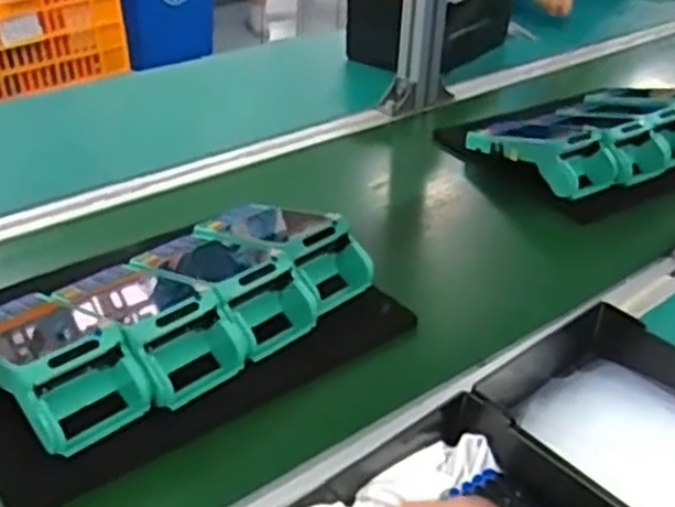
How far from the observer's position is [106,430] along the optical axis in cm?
54.1

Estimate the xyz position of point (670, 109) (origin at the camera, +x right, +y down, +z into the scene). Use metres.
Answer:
(0.417, -0.180, 0.985)

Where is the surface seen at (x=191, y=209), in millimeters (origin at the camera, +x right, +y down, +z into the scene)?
(-176, -52, 942)

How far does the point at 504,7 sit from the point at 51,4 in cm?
99.2

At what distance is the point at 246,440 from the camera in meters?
0.564

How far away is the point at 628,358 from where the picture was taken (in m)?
0.624

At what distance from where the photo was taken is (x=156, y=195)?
35.30 inches

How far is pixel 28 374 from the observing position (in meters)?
0.512

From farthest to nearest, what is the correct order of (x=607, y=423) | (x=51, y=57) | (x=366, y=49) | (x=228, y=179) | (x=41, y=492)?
(x=51, y=57), (x=366, y=49), (x=228, y=179), (x=607, y=423), (x=41, y=492)

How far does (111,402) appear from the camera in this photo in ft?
1.869

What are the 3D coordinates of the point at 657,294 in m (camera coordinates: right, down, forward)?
(0.296, 0.038, 0.727)

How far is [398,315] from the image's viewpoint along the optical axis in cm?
67.9

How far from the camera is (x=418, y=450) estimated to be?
20.12 inches

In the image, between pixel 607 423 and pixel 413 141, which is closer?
pixel 607 423

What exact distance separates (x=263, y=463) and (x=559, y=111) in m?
0.681

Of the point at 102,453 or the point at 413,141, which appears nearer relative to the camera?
the point at 102,453

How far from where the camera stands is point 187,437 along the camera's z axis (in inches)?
21.95

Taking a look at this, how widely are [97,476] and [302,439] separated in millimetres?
144

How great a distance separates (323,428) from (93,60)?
58.35 inches

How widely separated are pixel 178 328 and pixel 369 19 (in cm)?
80.6

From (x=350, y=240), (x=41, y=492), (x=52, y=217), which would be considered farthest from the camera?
(x=52, y=217)

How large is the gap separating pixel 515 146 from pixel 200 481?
0.560m

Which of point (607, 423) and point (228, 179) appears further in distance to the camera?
point (228, 179)
